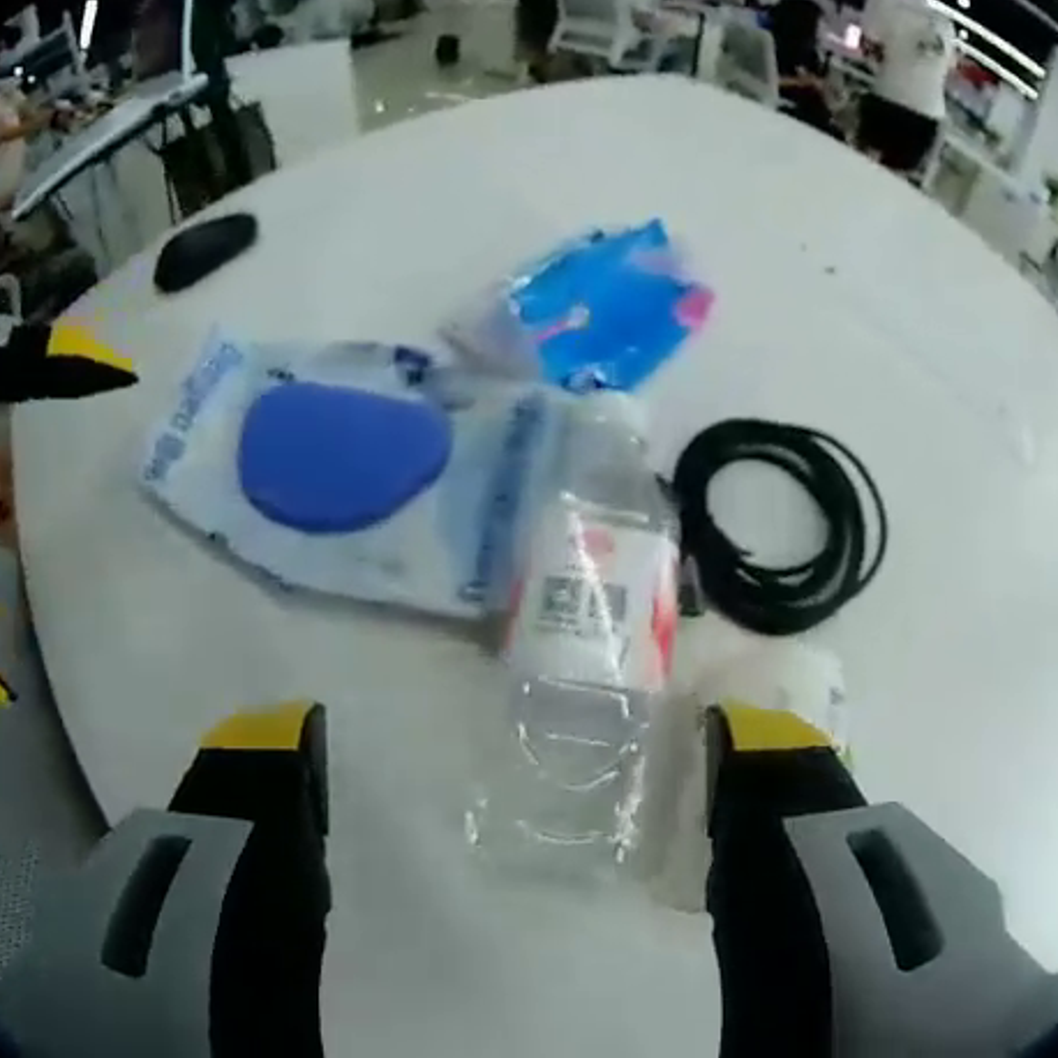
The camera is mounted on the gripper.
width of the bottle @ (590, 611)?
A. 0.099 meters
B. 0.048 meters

B.

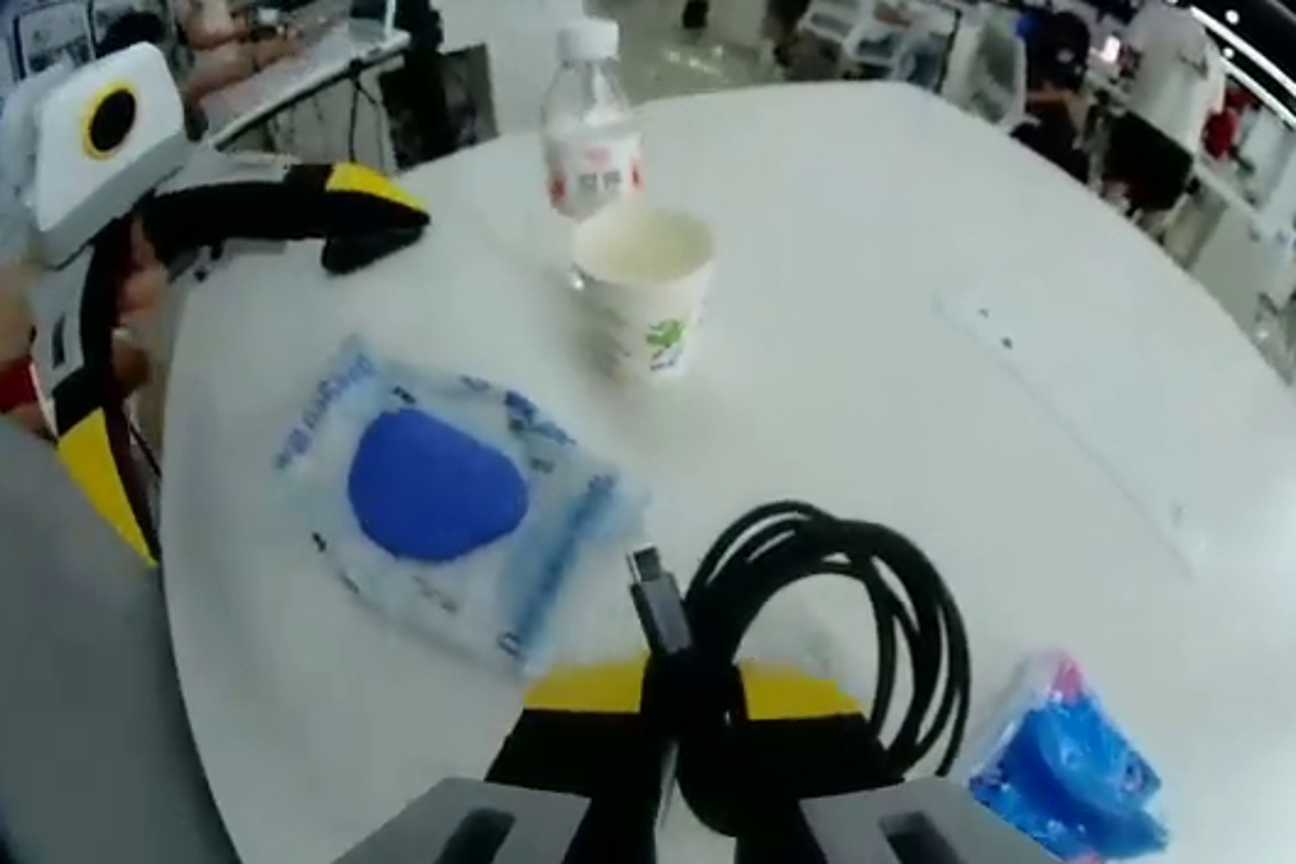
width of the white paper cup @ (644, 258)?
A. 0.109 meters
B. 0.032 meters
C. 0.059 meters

C.

